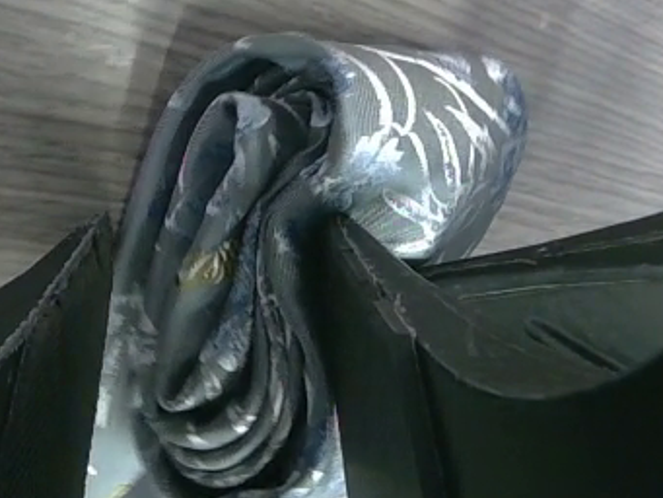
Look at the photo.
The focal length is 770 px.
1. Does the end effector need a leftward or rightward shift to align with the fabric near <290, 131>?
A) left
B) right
B
